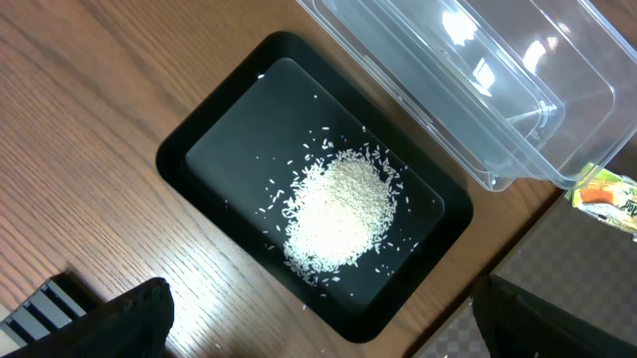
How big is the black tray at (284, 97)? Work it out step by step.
True size: about 28.7 cm
Edge pixels: (214, 92), (423, 278)
Size in pixels = sqrt((423 - 214)^2 + (278 - 92)^2) = 280 px
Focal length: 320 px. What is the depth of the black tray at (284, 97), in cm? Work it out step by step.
Distance = focal length * true size / size in pixels = 320 * 28.7 / 280 = 32.8 cm
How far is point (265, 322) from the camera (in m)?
0.337
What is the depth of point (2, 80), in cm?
32.4
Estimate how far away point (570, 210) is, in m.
0.374
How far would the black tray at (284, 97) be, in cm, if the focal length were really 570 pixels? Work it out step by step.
Distance = focal length * true size / size in pixels = 570 * 28.7 / 280 = 58.4 cm
